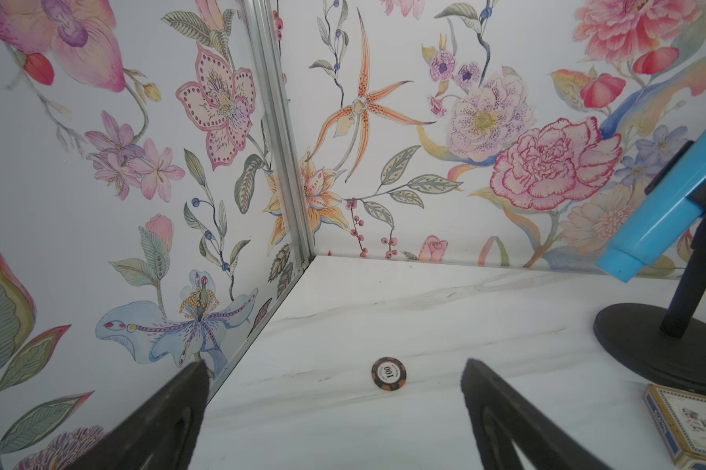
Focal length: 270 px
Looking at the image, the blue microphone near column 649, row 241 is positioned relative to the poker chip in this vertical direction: up.
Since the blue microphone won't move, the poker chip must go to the right in the image to meet it.
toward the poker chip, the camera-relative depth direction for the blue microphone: farther
